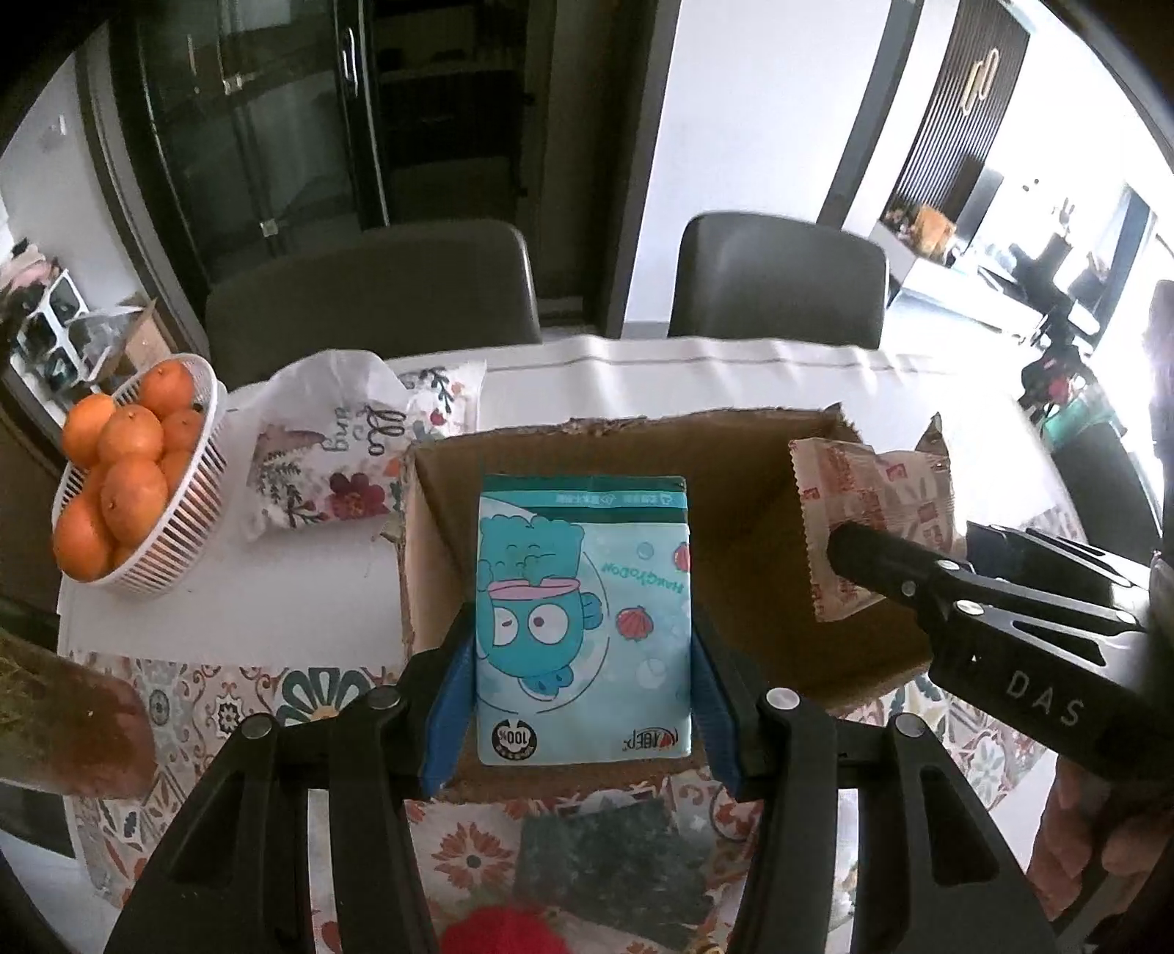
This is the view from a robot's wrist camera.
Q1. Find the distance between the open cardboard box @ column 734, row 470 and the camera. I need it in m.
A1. 0.242

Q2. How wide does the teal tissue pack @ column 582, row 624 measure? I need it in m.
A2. 0.050

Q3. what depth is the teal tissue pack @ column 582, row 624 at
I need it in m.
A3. 0.099

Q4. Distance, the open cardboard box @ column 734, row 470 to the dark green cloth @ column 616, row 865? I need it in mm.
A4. 245

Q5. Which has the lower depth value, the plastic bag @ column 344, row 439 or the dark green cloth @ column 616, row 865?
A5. dark green cloth

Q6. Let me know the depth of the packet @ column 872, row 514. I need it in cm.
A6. 12.8

